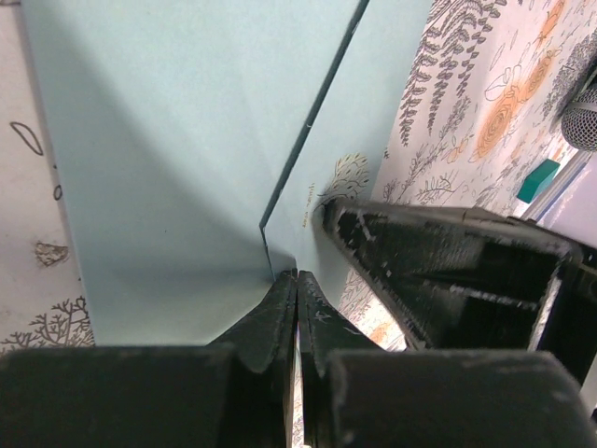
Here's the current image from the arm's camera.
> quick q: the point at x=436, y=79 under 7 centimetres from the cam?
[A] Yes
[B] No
[B]
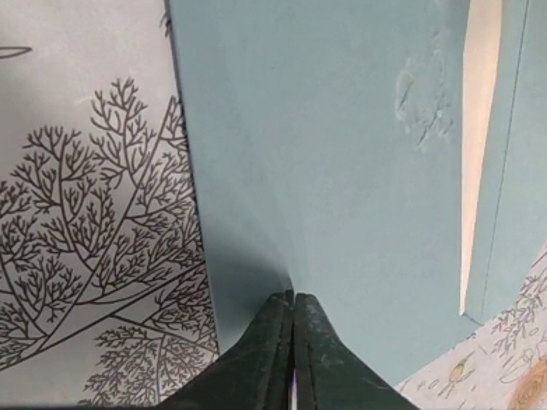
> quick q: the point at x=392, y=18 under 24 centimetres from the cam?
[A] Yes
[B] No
[A]
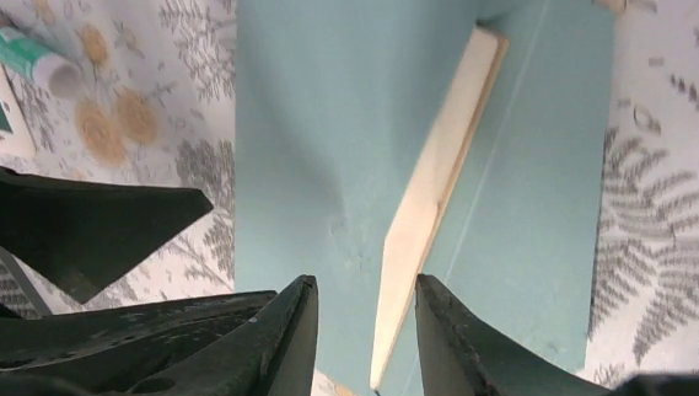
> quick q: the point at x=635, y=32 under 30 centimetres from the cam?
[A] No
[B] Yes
[B]
